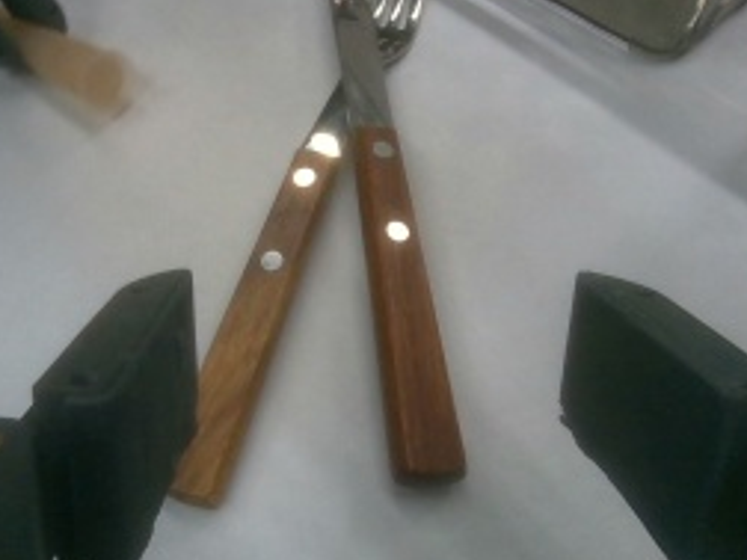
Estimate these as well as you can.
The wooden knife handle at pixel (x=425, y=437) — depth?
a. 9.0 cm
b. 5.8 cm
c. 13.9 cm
c
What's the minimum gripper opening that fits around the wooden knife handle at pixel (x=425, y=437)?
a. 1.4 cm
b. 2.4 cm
a
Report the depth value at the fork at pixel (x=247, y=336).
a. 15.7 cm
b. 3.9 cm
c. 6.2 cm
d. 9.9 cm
a
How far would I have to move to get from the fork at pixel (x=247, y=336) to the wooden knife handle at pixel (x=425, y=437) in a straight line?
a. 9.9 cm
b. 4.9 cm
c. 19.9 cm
b
